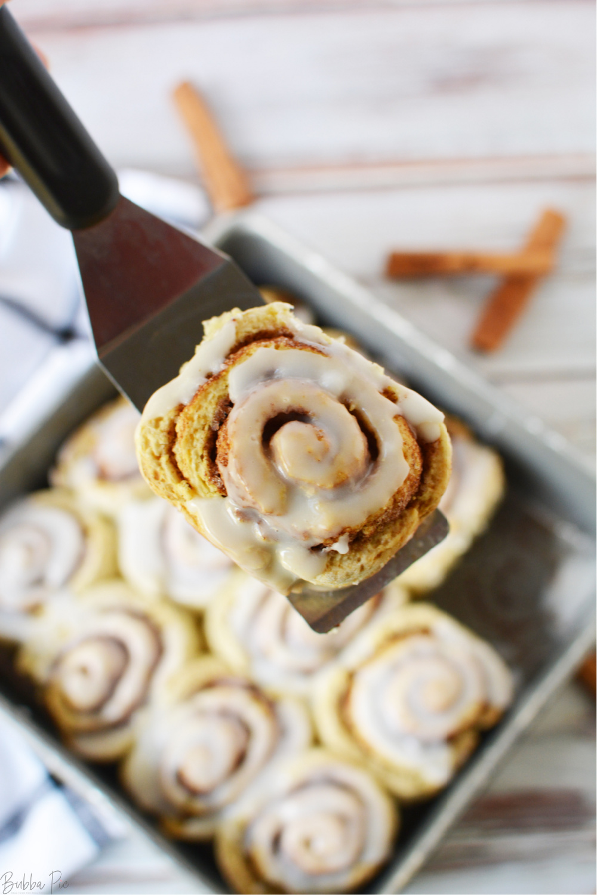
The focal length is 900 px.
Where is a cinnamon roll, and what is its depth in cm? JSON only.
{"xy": [295, 450], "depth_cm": 20.3}
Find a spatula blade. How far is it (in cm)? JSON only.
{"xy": [151, 295], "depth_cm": 26.0}
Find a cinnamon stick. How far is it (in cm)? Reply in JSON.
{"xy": [468, 263], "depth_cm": 40.3}
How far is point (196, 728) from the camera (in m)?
0.348
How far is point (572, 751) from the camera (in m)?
0.364
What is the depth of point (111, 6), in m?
0.441
